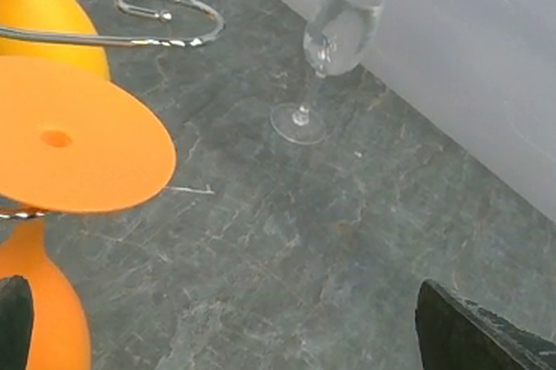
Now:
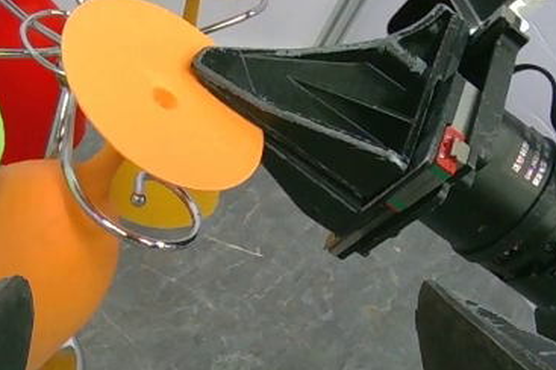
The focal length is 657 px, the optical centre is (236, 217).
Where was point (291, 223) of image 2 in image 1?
[239, 150]
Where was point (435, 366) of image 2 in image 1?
on the gripper
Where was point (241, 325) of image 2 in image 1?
[203, 272]
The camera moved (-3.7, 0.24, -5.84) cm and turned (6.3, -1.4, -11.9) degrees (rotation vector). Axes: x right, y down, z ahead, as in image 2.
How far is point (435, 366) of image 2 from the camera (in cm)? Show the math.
Same point in image 1: it moves with the camera, so can't triangulate
Depth by eye ≈ 13.5 cm
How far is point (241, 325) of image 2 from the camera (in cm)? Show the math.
Same point in image 1: (203, 272)
Lens distortion: small
With the camera's turn undone = (203, 272) rotated by (-6.3, 1.4, 11.9) degrees = (200, 339)
Disparity in x = 200 − 241 = -41 px
Pixels from centre = 200 − 236 = -36 px
Depth = (focal length × move right − pixels from centre × move ahead) / disparity = (657 × (-3.7) − (-36) × (-5.84)) / (-41) = (-2430.9 − 210.24) / (-41) = -2641.14 / (-41) = 64.4 cm
